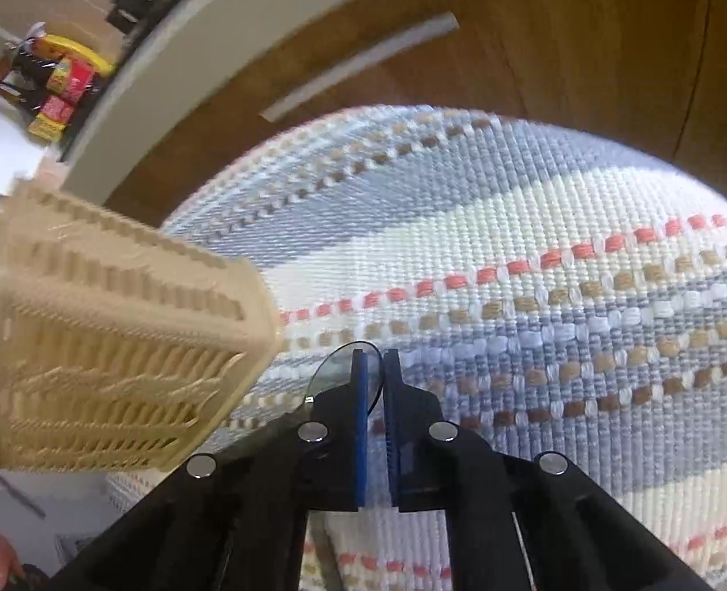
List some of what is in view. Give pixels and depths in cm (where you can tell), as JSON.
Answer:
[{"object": "low table", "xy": [579, 225], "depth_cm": 10.8}, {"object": "beige slotted utensil caddy", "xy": [106, 358], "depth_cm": 10.7}, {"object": "clear spoon", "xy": [337, 367]}]

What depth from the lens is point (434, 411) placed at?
90mm

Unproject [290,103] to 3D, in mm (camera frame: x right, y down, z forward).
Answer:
(-46, -117, 193)

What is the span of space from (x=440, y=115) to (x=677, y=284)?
127 millimetres

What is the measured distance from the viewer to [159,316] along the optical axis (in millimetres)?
122

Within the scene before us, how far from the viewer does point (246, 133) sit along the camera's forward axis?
0.211 meters

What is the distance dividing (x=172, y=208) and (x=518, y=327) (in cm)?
27.5

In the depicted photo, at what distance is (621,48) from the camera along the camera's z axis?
0.153 m

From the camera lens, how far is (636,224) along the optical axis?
97 millimetres

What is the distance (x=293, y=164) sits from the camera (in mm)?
190

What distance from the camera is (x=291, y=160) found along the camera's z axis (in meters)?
0.192

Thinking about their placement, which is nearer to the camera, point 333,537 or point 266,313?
point 333,537

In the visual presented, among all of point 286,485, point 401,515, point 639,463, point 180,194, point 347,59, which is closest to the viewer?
point 286,485

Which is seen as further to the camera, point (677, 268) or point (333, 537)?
point (333, 537)

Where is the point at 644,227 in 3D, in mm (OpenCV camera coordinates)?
(100, -23, 95)

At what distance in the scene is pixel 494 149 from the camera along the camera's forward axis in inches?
5.18

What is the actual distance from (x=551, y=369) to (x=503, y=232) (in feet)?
0.174

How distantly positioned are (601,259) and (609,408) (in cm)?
5.2
